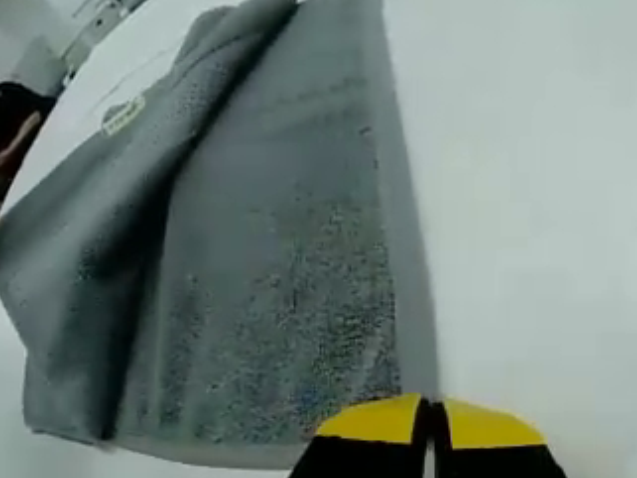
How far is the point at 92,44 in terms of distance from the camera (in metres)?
2.804

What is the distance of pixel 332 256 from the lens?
0.167 meters

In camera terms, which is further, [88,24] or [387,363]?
[88,24]

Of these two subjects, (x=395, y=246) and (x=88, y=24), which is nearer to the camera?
(x=395, y=246)

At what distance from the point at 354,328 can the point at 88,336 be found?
16.4cm

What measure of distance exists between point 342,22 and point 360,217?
0.173m

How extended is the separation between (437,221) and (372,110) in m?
0.079

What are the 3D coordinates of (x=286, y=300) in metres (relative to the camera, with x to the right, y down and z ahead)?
(-0.013, 0.025, 0.170)

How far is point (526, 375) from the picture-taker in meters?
0.107

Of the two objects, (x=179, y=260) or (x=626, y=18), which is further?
(x=179, y=260)

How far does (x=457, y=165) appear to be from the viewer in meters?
0.157

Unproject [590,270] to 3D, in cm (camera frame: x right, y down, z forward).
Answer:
(8.2, 1.1, 10.8)

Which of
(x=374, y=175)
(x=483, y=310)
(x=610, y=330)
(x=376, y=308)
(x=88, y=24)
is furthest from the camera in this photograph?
(x=88, y=24)

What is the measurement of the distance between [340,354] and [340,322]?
12mm

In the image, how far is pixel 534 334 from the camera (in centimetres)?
11.1

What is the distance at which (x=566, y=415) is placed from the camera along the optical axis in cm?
9.4

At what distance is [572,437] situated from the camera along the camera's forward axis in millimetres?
90

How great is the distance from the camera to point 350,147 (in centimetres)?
19.4

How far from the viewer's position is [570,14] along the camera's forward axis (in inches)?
6.35

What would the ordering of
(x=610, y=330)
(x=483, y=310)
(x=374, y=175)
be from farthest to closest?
(x=374, y=175) → (x=483, y=310) → (x=610, y=330)

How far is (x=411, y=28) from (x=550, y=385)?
209 millimetres

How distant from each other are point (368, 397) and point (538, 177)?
0.320 feet

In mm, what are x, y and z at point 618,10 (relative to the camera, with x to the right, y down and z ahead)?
(143, -115, 145)
